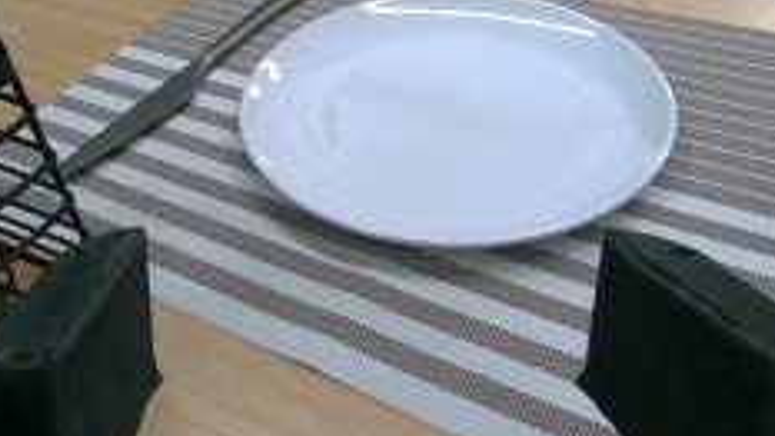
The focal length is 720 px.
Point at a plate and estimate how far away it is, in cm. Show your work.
Position in the image: (457, 114)
Endpoints: (241, 119), (676, 119)
Apparent size = 676 - 241 = 435 px
Real size ≈ 19.6 cm
Distance from the camera = focal length · real size / apparent size = 720 · 19.6 / 435 = 32.4 cm
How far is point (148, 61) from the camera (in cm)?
42.9
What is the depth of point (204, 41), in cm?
43.9
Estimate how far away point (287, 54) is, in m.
0.387
